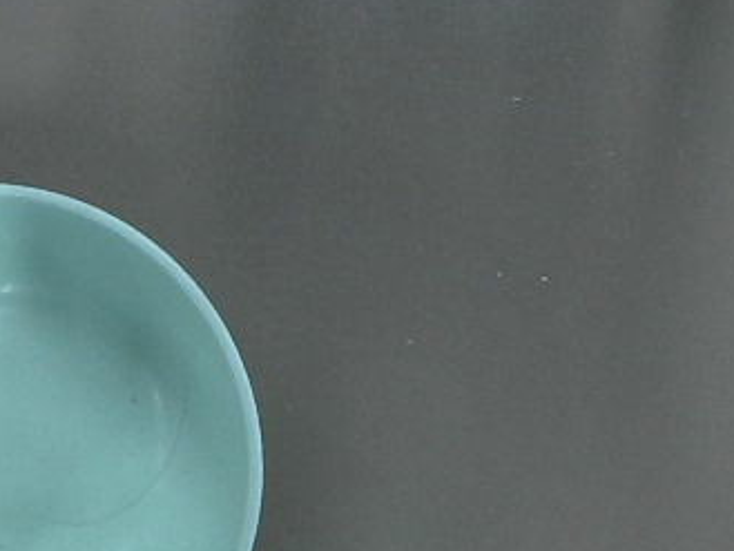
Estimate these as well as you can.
Q1. What's the distance from my viewpoint to point 465,3?
A1. In camera coordinates, point 465,3 has a depth of 30.7 cm.

Q2. From the camera, how far is point 462,413?
A2. Measured from the camera, point 462,413 is 30.3 cm away.

Q3. Compute the depth of point 184,244 in camera coordinates.
A3. Point 184,244 has a depth from the camera of 29.6 cm.

Q4. How far is point 498,366 from where the picture was taken?
A4. The camera is separated from point 498,366 by 30.5 cm.

Q5. Please report the distance between the lens and point 353,284.
A5. Point 353,284 lies at roughly 30.1 cm from the camera.

Q6. So how far away from us is point 411,416 in this picture?
A6. From the viewpoint of this photo, point 411,416 is 30.2 cm away.

Q7. how far point 465,3 from point 184,244
A7. A straight line from point 465,3 to point 184,244 would be 11.0 cm long.

